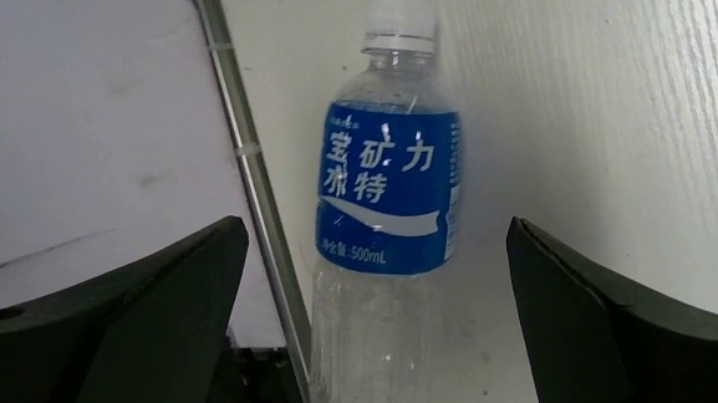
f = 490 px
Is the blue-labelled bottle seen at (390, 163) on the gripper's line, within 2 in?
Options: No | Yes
Yes
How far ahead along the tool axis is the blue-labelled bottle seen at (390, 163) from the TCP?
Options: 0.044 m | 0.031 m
0.044 m
